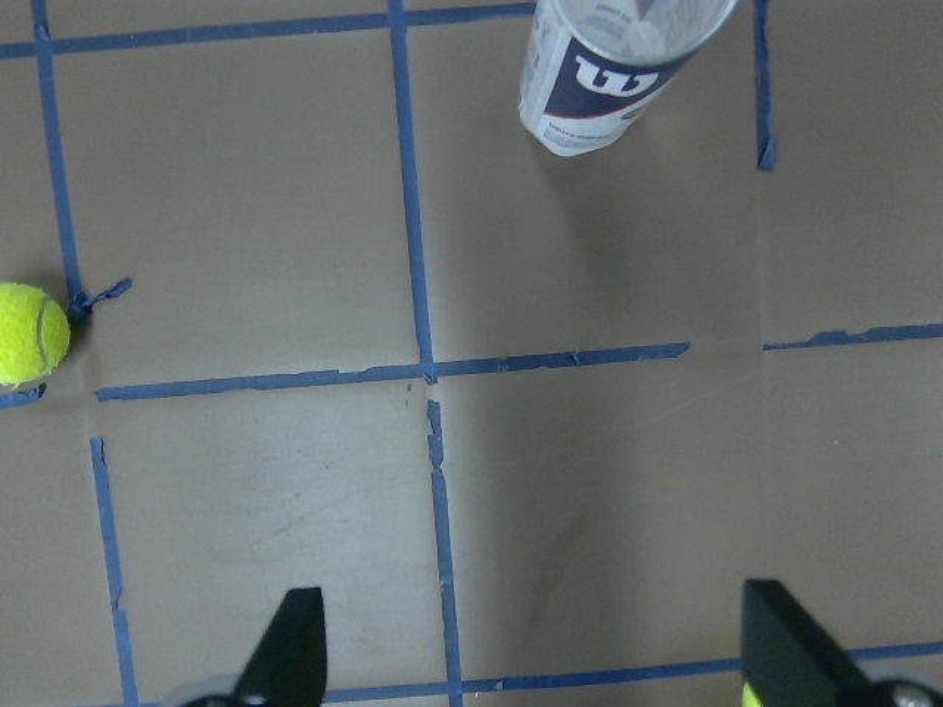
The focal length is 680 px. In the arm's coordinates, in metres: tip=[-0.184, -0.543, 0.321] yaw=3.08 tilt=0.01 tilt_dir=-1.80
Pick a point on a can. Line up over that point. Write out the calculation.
Can: at (604, 58)
Spot straight below the gripper: (492, 394)
Gap right in the picture ≈ 0.042 m
Gap up in the picture ≈ 0.166 m
Picture right, in the arm's axes = (cos(yaw), sin(yaw)) = (cos(3.08), sin(3.08)) = (-0.998, 0.062)
Picture up, in the arm's axes = (-sin(yaw), cos(yaw)) = (-0.062, -0.998)
Move = gap right * picture right + gap up * picture up = 0.042 * (-0.998, 0.062) + 0.166 * (-0.062, -0.998) = (-0.052, -0.163) m
Target = tip + move = (-0.184, -0.543) + (-0.052, -0.163) = (-0.236, -0.706) m
Distance to move = sqrt((-0.052)^2 + (-0.163)^2) = 0.171 m
Lined up to begin with (within 0.02 m)? 0.171 >= 0.02, so no
